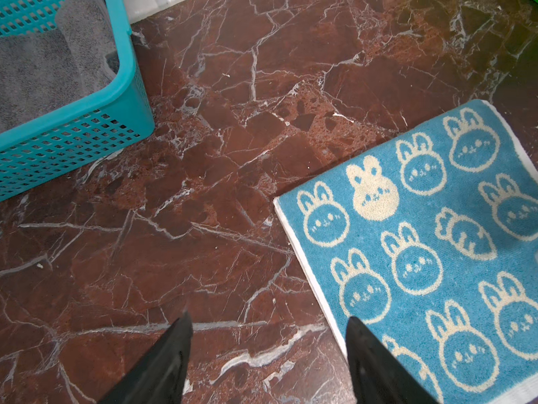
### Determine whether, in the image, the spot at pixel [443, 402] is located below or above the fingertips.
Below.

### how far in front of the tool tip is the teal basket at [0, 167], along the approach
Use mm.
163 millimeters.

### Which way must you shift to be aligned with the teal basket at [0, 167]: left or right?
Left.

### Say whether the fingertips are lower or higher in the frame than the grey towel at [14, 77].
Lower.

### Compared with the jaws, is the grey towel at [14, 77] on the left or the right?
Left.

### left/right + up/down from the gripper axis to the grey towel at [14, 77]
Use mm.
Left 313 millimeters, up 89 millimeters.

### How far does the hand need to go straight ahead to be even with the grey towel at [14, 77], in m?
0.260 meters.

